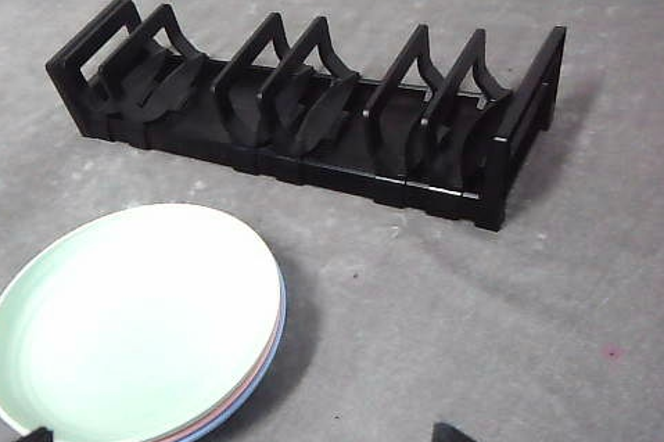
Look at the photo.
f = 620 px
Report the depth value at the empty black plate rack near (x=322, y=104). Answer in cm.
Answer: I'd estimate 51.1 cm.
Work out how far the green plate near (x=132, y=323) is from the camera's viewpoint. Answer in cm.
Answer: The camera is 44.6 cm from the green plate near (x=132, y=323).
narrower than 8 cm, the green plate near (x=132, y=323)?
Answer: no
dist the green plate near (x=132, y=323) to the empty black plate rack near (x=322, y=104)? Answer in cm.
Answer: ~23.7 cm
